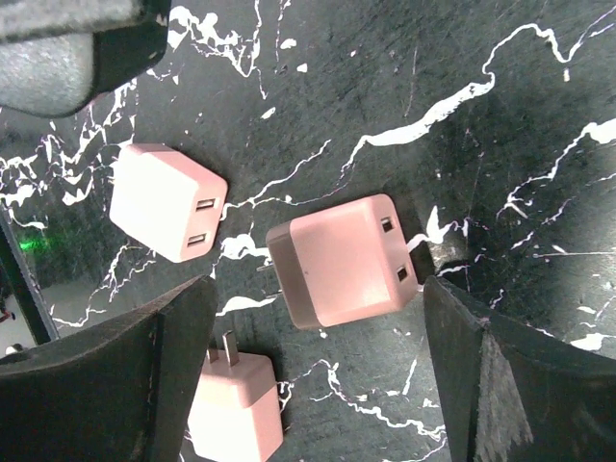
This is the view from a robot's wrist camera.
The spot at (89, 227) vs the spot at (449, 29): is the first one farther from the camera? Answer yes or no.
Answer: Yes.
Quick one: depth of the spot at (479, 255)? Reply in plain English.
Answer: Roughly 14.2 cm from the viewpoint.
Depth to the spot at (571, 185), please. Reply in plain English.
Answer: Depth: 12.4 cm.
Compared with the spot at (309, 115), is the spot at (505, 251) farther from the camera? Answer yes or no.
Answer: No.
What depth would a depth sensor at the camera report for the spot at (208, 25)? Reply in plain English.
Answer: It's roughly 18.8 cm from the lens.
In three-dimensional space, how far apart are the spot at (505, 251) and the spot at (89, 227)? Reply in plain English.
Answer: roughly 23.5 cm
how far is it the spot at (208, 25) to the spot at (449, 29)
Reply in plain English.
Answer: I'd say 10.7 cm.
